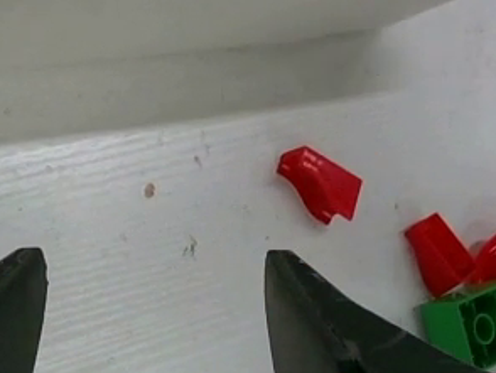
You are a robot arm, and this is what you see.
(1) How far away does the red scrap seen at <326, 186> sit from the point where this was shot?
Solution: 266 mm.
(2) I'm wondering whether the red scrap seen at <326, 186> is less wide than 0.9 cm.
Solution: No.
